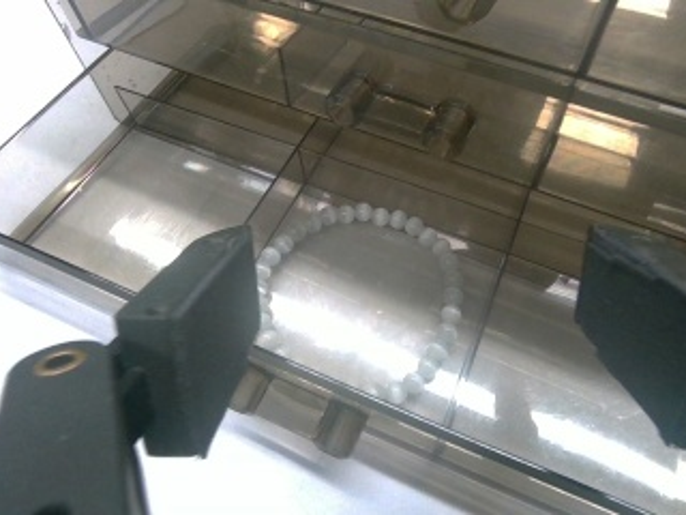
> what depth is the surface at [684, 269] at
~67 mm.
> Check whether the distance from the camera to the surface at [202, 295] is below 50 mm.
No.
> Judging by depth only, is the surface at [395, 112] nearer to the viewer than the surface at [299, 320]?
Yes.
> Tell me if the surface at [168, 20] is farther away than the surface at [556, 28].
Yes.
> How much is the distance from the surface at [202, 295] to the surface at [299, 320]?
~71 mm.
